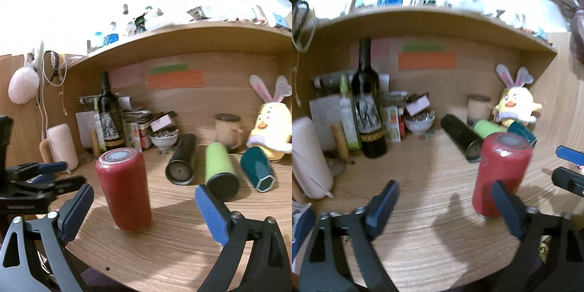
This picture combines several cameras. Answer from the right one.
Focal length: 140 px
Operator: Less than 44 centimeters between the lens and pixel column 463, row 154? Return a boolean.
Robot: true
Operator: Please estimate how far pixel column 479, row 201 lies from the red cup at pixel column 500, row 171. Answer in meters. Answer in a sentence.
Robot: The straight-line distance between pixel column 479, row 201 and the red cup at pixel column 500, row 171 is 0.060 meters.
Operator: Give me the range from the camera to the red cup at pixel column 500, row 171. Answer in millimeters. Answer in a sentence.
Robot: From the lens, the red cup at pixel column 500, row 171 is about 129 millimeters away.
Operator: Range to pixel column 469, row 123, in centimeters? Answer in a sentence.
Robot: Pixel column 469, row 123 sits 51.5 centimeters from the camera.
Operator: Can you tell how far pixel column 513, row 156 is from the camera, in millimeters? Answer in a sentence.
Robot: The camera is separated from pixel column 513, row 156 by 119 millimeters.
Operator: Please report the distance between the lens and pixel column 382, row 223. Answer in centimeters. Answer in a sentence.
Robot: The camera sees pixel column 382, row 223 at a depth of 7.3 centimeters.
